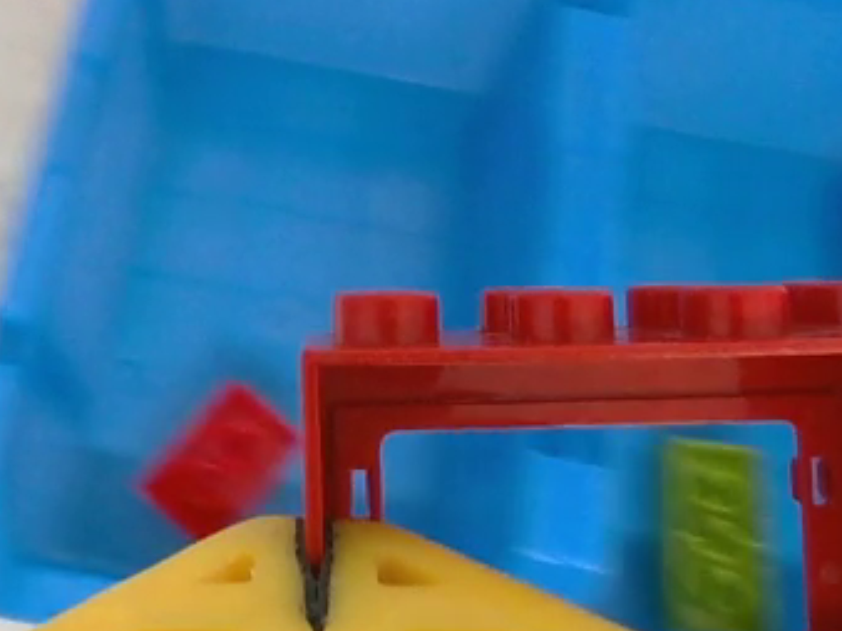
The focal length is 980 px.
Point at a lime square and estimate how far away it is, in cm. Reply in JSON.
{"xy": [714, 517], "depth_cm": 33.1}
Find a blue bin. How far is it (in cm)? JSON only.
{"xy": [356, 75], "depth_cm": 40.2}
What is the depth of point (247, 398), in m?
0.33
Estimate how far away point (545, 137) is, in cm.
29.1
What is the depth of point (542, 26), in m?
0.32
